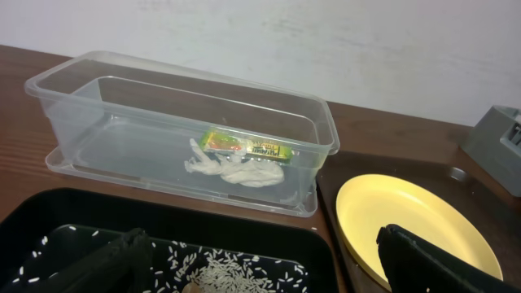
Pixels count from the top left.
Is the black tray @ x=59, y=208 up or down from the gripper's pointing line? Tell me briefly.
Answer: Shift down.
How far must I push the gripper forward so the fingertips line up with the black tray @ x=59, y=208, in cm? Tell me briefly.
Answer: About 12 cm.
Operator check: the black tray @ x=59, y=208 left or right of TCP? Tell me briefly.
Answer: Left, as far as I can tell.
